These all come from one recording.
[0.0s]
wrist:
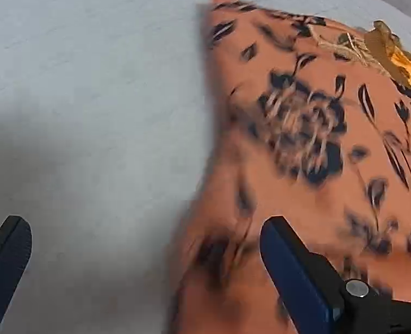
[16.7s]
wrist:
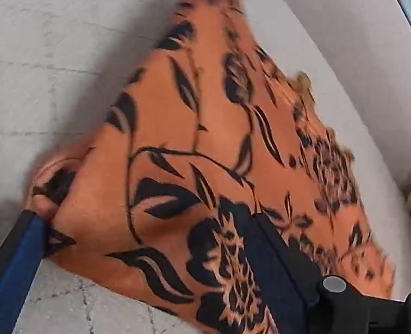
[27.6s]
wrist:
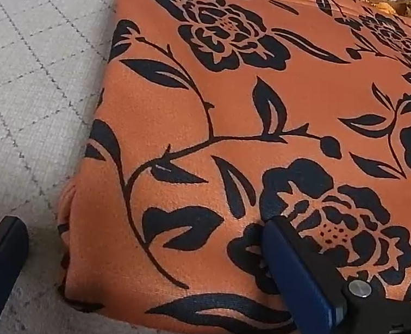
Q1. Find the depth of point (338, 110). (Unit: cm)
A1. It's 15.6 centimetres away.

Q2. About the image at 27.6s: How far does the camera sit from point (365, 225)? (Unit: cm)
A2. I'd say 12.3 centimetres.

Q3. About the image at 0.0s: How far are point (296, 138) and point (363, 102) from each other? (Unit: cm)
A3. Approximately 7.6 centimetres.

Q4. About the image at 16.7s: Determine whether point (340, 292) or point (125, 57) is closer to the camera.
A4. That's point (340, 292).

